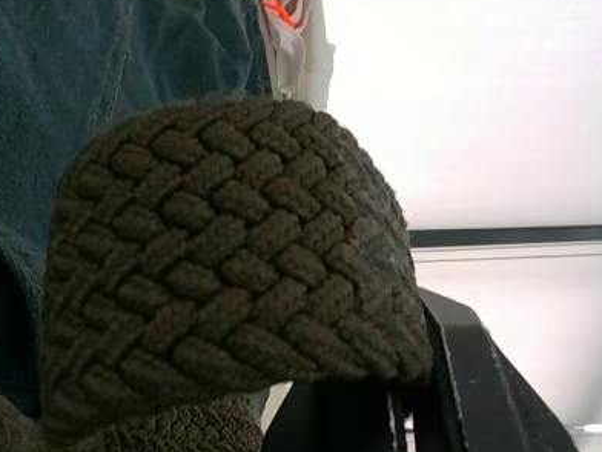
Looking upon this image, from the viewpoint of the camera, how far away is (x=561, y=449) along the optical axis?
6.2 cm

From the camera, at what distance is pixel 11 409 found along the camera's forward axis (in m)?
0.104

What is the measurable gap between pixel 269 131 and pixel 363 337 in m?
0.026

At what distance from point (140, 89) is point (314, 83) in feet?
1.733

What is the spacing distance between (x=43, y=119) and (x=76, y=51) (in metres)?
0.037

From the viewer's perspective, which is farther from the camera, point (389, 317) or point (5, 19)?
point (5, 19)

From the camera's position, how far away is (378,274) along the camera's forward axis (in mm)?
68

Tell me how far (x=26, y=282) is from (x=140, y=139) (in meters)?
0.107

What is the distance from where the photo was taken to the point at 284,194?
0.223 feet

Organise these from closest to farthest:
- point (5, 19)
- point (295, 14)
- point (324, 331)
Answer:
point (324, 331)
point (5, 19)
point (295, 14)

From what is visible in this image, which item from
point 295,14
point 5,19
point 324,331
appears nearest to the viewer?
point 324,331

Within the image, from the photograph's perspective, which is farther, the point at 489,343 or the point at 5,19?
the point at 5,19

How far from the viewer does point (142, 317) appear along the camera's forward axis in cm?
6.3

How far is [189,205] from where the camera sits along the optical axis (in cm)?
6.7

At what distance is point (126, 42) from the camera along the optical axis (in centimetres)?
26.6

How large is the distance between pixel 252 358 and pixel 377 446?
0.017 metres

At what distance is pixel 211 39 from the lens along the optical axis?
370mm

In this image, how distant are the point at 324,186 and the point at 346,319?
1.6cm

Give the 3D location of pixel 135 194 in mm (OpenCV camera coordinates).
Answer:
(-18, -3, 69)

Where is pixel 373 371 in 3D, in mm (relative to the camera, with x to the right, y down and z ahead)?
(8, 16, 64)

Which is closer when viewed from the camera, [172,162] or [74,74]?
[172,162]

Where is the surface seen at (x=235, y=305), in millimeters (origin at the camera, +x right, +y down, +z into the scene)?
(-7, 8, 62)

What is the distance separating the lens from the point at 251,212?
0.067 meters
